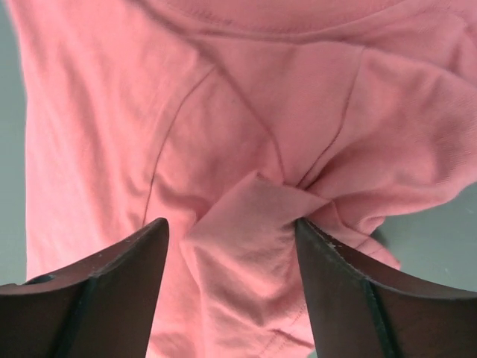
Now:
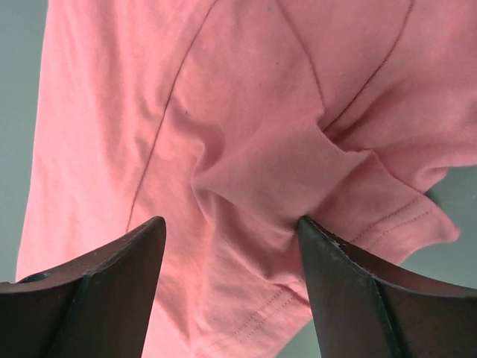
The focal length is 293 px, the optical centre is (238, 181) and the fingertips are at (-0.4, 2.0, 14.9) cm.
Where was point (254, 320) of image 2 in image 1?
out of view
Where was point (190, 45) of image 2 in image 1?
[167, 132]
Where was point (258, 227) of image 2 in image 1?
[245, 280]
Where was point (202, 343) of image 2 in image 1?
out of view
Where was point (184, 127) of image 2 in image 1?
[171, 200]
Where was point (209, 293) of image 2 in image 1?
[210, 349]
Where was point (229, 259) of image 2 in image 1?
[221, 316]
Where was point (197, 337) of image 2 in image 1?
out of view
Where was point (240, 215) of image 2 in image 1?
[226, 273]
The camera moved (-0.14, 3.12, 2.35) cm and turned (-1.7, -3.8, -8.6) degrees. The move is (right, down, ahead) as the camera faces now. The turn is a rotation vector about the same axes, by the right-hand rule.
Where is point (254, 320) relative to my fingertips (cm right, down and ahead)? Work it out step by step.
Match in image 1: out of view, so can't triangulate
Estimated depth ≈ 16.6 cm
Right of the camera = (x - centre x) · depth / focal length = (254 - 238) · 16.6 / 293 = 0.9 cm
Down from the camera = (y - centre y) · depth / focal length = (320 - 181) · 16.6 / 293 = 7.9 cm
From the fingertips = (right, down, depth) - fingertips = (0.9, 7.9, 16.6) - (-0.4, 2.0, 14.9) = (1.3, 5.9, 1.7) cm
Would closing now pinch that exact spot? no
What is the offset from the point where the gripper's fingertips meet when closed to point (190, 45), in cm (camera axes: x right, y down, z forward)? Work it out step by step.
Match in image 1: (167, 132)
Lens distortion: small
Corrected for the turn = (167, 132) rotated by (1.7, 3.8, 8.6) degrees = (196, 115)
Disparity in y = 115 - 45 = 70 px
Pixels from centre = 115 - 181 = -66 px
Depth = (focal length · move down - pixels from centre · move ahead) / disparity = (293 · 3.12 - (-66) · 2.35) / 70 = (914.16 - (-155.1)) / 70 = 1069.26 / 70 = 15.3 cm
Right of the camera = (x - centre x) · depth / focal length = (190 - 238) · 15.3 / 293 = -2.5 cm
Down from the camera = (y - centre y) · depth / focal length = (45 - 181) · 15.3 / 293 = -7.1 cm
From the fingertips = (right, down, depth) - fingertips = (-2.5, -7.1, 15.3) - (-0.4, 2.0, 14.9) = (-2.1, -9.1, 0.4) cm
Would closing now pinch that exact spot? no
